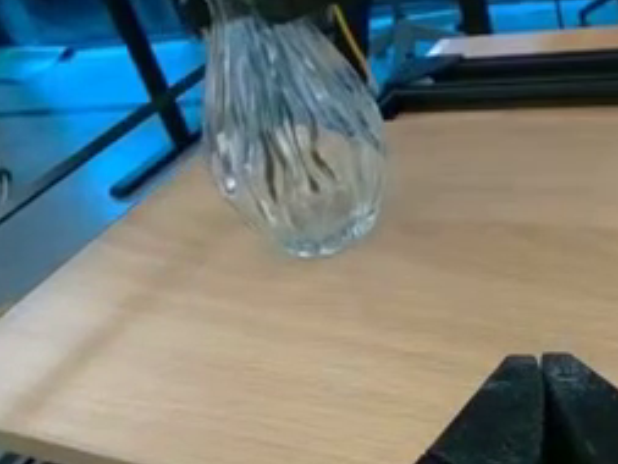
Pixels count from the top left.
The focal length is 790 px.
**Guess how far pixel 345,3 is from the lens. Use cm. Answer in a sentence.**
That's 26.3 centimeters.

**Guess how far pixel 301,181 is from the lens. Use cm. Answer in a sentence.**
That's 26.9 centimeters.

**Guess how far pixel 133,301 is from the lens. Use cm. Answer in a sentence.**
That's 30.0 centimeters.

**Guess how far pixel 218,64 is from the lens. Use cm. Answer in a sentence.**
That's 25.9 centimeters.

